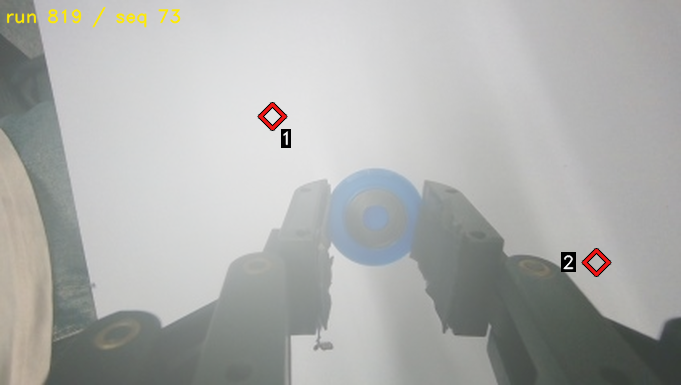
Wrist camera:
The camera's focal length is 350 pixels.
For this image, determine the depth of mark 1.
About 19 cm.
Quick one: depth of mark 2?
About 18 cm.
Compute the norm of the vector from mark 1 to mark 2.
About 18 cm.
